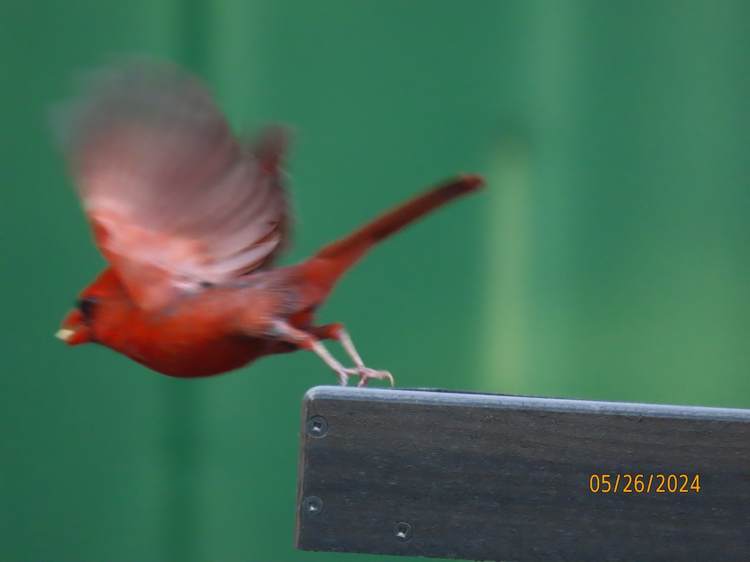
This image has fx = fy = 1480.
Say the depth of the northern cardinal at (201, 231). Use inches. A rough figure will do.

29

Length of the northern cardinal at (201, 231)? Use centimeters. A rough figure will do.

20

